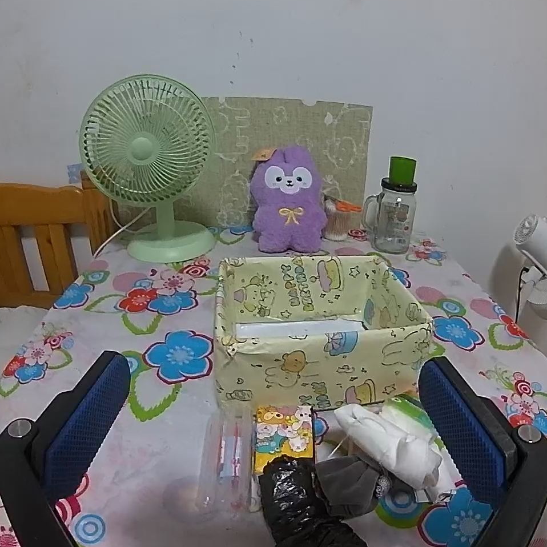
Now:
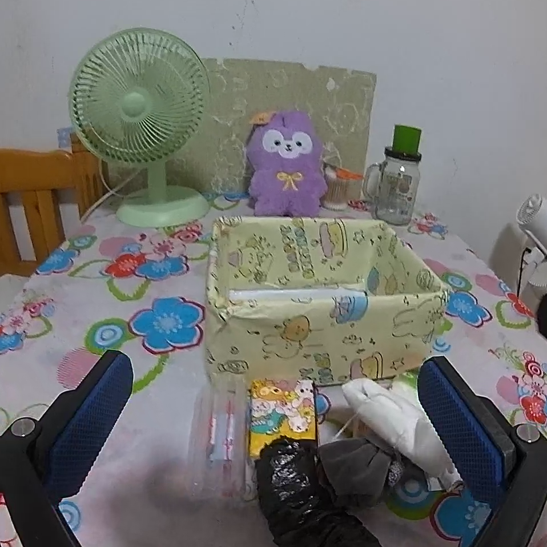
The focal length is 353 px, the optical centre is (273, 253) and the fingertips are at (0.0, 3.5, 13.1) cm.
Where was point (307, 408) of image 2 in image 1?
[306, 430]
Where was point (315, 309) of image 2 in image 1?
[310, 344]
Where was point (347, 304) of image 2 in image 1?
[339, 339]
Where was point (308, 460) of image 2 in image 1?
[306, 475]
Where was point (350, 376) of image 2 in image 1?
[345, 401]
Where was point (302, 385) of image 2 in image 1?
[302, 410]
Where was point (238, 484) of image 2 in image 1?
[244, 497]
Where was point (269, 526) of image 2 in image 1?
[271, 533]
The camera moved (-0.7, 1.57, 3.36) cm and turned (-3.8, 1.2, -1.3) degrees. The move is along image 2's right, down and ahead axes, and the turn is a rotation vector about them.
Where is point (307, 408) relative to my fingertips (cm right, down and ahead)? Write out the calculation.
Same point in image 1: (306, 430)
Lens distortion: significant, but it mostly cancels in the depth
Without the rotation = (306, 430) rotated by (3.8, -1.2, 1.3) degrees = (294, 402)
Shift in x = 294 − 307 = -13 px
Pixels from centre = 294 − 273 = 21 px
Depth = (focal length × move right − pixels from centre × move ahead) / shift = (353 × (-0.7) − 21 × 3.36) / (-13) = (-247.1 − 70.56) / (-13) = -317.66 / (-13) = 24.4 cm
Right of the camera ≈ 2.6 cm
Down from the camera ≈ 11.6 cm
From the fingertips = (right, down, depth) − fingertips = (2.6, 11.6, 24.4) − (0.0, 3.5, 13.1) = (2.6, 8.1, 11.3) cm
Between the fingers? no
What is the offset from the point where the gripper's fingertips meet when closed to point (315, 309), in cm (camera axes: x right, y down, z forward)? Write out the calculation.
Same point in image 1: (310, 344)
Lens distortion: too large to triangulate
Depth ≈ 24.6 cm
Right of the camera = (x − centre x) × depth / focal length = (315 − 273) × 24.6 / 353 = 2.9 cm
Down from the camera = (y − centre y) × depth / focal length = (309 − 253) × 24.6 / 353 = 3.9 cm
From the fingertips = (right, down, depth) − fingertips = (2.9, 3.9, 24.6) − (0.0, 3.5, 13.1) = (2.9, 0.4, 11.5) cm
Between the fingers? no
